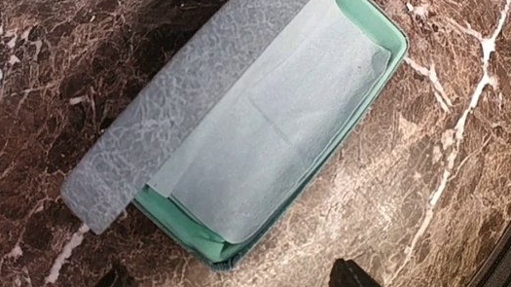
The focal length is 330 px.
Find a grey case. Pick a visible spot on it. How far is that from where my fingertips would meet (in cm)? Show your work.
Where the fingertips would meet: pixel (235, 281), depth ≈ 9.2 cm
Grey case: pixel (156, 123), depth ≈ 8.3 cm
Forward = object depth - fingertip depth = 8.3 - 9.2 = -0.9 cm
Right of the fingertips ≈ -2.0 cm
Down from the fingertips ≈ -4.9 cm
Total distance = √(forward² + right² + down²) = √((-0.9)² + (-2.0)² + (-4.9)²) = 5.4 cm
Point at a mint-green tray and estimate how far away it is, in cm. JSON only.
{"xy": [219, 254], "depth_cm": 15.2}
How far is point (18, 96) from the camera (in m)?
0.161
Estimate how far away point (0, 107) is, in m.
0.159
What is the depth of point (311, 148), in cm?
16.1
